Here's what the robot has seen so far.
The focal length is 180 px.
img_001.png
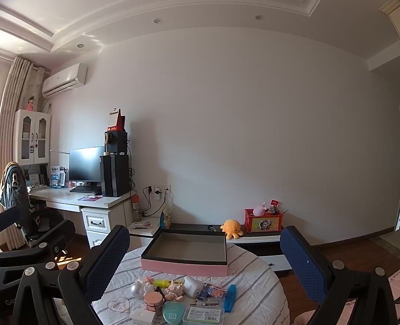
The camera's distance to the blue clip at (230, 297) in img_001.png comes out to 36.8 centimetres.
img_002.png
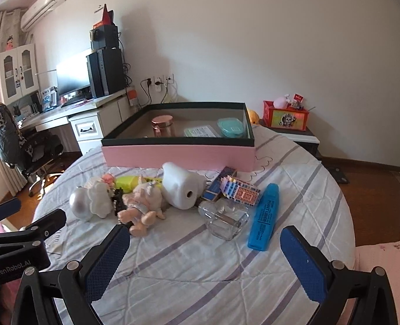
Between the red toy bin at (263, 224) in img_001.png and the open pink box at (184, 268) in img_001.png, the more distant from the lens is the red toy bin.
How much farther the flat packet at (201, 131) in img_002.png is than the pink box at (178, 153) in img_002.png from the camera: 5.6 centimetres.
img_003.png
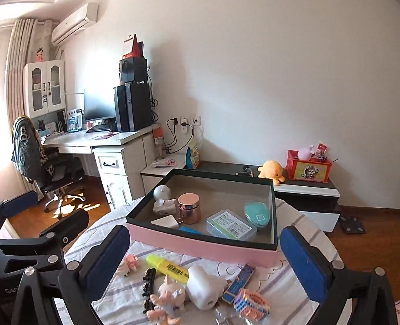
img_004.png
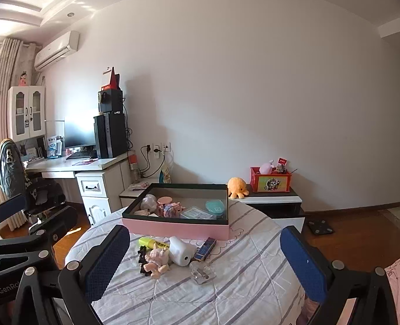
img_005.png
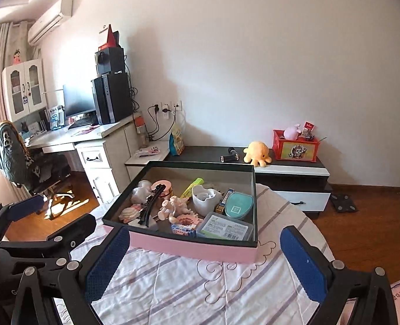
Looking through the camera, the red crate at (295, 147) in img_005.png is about 116.0 centimetres away.
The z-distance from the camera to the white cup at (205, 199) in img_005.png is 33.6 centimetres.
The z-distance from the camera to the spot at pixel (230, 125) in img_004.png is 155.6 centimetres.
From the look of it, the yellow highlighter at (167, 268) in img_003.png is 25.6 centimetres from the camera.
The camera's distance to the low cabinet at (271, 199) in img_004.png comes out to 130.0 centimetres.
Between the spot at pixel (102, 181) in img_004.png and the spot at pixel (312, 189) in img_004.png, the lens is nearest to the spot at pixel (102, 181) in img_004.png.
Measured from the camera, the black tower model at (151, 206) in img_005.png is 33.9 centimetres away.
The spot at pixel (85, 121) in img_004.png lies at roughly 152.2 centimetres from the camera.
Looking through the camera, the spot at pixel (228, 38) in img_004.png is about 137.9 centimetres away.
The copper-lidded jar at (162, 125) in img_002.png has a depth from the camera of 36.4 centimetres.
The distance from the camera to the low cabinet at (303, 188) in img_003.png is 108.3 centimetres.
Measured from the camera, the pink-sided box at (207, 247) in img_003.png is 27.8 centimetres away.
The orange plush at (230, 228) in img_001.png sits 142.0 centimetres from the camera.
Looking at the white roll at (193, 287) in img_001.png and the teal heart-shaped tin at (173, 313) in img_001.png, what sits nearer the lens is the teal heart-shaped tin.
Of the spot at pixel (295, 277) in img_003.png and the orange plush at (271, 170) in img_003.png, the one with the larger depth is the orange plush at (271, 170) in img_003.png.
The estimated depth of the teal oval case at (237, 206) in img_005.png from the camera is 33.8 centimetres.
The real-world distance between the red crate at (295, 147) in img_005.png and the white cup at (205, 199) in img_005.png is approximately 107.4 centimetres.
